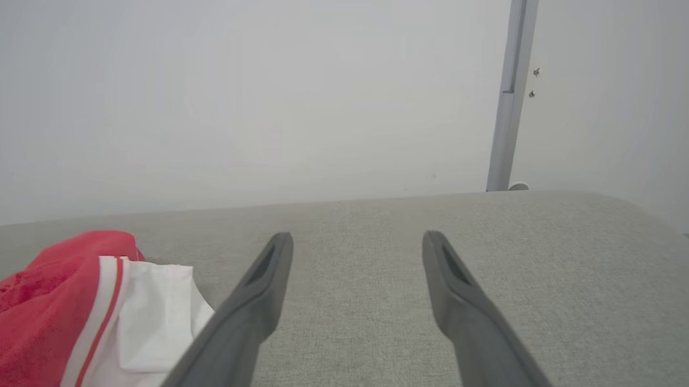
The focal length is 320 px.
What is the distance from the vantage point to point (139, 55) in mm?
492

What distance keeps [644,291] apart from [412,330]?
20.4 centimetres

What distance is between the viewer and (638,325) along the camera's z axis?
0.23 meters

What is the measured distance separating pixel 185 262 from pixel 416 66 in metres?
0.42

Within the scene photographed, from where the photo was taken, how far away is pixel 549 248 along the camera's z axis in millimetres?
316

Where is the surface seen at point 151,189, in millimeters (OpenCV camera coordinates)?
(-359, -8, 595)

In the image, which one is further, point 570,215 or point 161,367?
point 570,215

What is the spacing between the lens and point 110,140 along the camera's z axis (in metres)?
0.56

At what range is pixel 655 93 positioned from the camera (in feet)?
1.83

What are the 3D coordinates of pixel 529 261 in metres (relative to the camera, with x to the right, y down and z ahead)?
(0.175, 0.064, 0.299)

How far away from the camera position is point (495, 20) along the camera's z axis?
46.7 cm

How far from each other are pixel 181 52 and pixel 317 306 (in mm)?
449

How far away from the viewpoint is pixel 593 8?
0.50 metres

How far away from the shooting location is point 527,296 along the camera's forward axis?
10.23 inches

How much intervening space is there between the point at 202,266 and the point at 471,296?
309 millimetres

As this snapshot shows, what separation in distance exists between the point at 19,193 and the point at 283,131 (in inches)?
21.36

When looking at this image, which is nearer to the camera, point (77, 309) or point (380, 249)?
point (77, 309)

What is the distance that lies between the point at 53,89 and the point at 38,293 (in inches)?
19.02

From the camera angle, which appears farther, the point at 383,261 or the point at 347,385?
the point at 383,261

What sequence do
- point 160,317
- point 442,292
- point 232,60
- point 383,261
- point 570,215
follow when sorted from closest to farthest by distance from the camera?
1. point 442,292
2. point 160,317
3. point 383,261
4. point 570,215
5. point 232,60

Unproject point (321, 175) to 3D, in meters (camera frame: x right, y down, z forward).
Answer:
(-0.042, -0.034, 0.583)

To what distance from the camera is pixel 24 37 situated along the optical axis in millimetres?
479

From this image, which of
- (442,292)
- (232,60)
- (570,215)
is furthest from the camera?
(232,60)
